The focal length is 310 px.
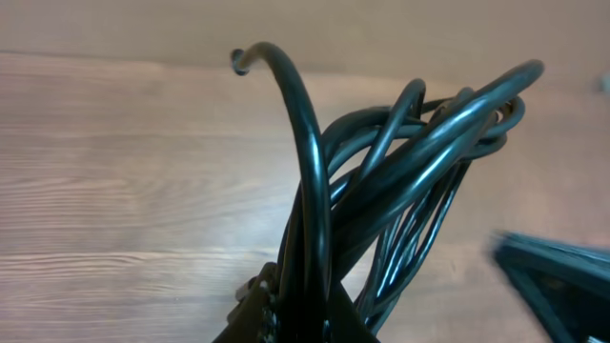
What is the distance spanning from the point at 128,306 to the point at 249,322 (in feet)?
1.677

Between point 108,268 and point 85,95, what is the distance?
1.075ft

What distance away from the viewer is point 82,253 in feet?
1.582

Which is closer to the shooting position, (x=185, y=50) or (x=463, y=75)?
(x=185, y=50)

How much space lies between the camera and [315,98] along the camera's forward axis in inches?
25.59

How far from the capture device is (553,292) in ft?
0.542

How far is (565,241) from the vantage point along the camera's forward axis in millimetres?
613

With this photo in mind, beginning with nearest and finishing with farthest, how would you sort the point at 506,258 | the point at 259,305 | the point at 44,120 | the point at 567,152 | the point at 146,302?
the point at 259,305 < the point at 506,258 < the point at 146,302 < the point at 44,120 < the point at 567,152

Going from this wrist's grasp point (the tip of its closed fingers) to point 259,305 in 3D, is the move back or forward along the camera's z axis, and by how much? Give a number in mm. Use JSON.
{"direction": "back", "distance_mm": 28}

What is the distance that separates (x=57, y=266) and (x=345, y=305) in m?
0.573

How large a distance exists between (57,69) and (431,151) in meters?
0.746

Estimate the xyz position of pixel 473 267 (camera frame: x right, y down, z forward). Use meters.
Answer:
(0.307, 0.175, 0.566)

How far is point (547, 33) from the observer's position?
0.613 m

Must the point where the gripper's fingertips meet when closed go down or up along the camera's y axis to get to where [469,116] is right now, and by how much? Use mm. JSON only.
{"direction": "up", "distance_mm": 49}

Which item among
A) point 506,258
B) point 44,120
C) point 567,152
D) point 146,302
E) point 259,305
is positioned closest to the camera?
point 259,305

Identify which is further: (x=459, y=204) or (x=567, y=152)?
(x=567, y=152)

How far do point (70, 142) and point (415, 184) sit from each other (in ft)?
2.118

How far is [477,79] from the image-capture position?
735mm

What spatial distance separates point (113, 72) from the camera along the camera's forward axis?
23.75 inches

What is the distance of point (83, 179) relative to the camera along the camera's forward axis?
52.3 centimetres

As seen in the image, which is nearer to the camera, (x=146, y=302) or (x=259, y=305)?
(x=259, y=305)

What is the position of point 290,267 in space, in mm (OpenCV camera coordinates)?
(-4, 23, 75)

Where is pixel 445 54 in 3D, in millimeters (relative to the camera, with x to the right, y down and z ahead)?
(297, -250, 656)

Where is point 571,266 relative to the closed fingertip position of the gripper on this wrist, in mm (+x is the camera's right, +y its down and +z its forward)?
(134, 14, 59)

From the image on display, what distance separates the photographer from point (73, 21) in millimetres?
533

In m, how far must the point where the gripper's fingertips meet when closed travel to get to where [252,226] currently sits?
0.454

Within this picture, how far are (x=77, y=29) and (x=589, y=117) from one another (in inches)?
44.11
